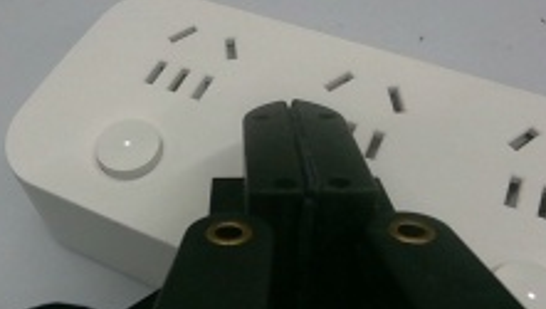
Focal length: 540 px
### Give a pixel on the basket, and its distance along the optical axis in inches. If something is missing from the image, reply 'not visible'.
not visible

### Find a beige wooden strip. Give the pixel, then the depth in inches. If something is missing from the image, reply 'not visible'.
not visible

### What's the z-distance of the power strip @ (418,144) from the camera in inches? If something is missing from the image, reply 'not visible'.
4.7

